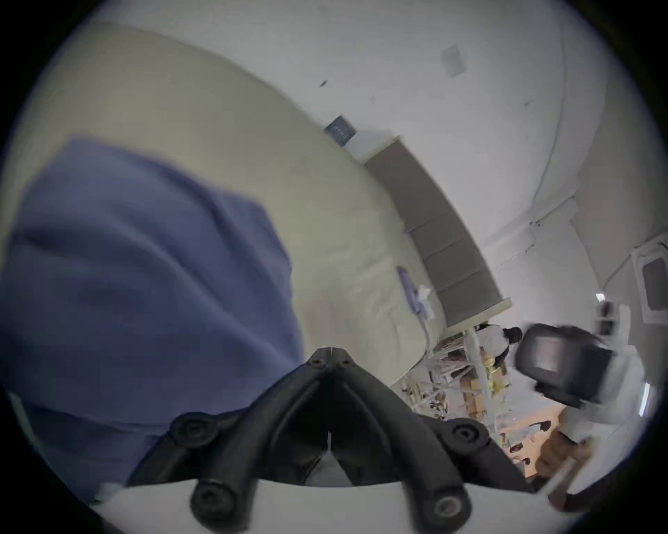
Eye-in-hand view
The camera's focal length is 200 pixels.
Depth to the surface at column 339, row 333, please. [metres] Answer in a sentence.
The depth at the surface at column 339, row 333 is 0.25 m.
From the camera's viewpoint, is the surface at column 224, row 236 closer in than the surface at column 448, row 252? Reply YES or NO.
YES
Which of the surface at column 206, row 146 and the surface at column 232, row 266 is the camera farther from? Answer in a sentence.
Measured from the camera, the farther of the surface at column 206, row 146 and the surface at column 232, row 266 is the surface at column 206, row 146.
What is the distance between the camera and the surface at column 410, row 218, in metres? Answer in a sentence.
The surface at column 410, row 218 is at a depth of 0.93 m.
